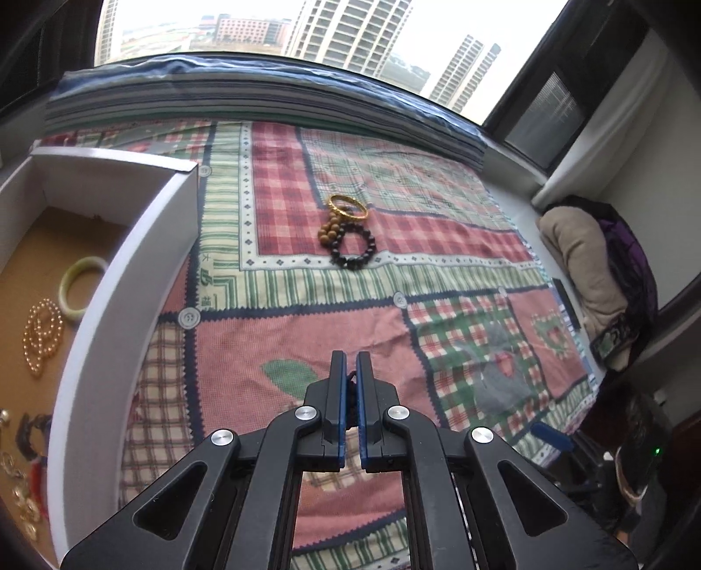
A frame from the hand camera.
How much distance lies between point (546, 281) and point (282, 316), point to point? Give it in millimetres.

Roughly 655 mm.

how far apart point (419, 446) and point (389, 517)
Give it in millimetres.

Roughly 212 mm.

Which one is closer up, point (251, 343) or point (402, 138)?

Point (251, 343).

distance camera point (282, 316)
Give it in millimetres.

Roughly 274 mm.

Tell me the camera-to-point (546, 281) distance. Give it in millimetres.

Roughly 567 mm.

